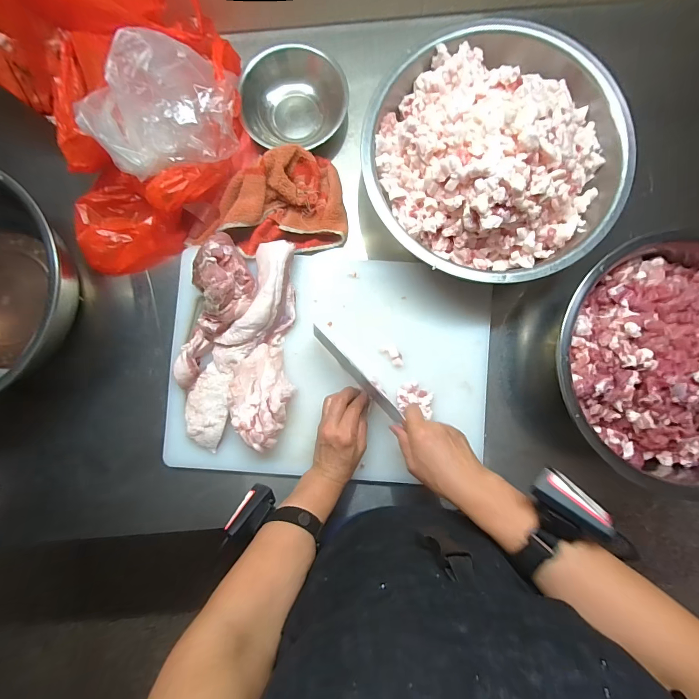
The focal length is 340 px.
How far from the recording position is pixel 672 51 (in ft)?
1.785

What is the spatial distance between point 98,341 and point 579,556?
69.8 cm

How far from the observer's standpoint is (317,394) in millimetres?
526

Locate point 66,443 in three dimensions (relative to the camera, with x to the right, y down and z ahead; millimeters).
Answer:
(-420, 140, 506)

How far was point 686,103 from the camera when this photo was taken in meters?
0.546

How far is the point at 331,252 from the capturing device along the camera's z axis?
523 mm

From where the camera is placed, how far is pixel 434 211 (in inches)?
17.40

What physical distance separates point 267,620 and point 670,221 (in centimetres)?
83.4

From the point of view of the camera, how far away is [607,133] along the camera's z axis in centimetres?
44.8

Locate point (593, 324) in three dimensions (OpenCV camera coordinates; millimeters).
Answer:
(324, -33, 452)

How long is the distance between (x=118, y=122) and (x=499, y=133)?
45.5 cm

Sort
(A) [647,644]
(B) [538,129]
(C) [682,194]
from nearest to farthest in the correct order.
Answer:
(A) [647,644] → (B) [538,129] → (C) [682,194]

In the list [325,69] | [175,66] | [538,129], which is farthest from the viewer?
[325,69]

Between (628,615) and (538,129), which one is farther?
(538,129)

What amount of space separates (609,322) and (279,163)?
497 millimetres

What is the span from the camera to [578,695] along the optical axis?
169 mm

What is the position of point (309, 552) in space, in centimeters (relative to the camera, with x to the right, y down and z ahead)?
(-4.5, 22.9, 38.5)

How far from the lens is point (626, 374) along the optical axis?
437mm

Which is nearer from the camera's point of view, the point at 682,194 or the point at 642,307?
the point at 642,307

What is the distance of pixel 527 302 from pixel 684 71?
426 mm

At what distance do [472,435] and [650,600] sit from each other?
0.248m

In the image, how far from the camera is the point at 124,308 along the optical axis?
59.7 centimetres

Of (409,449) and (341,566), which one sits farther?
(409,449)
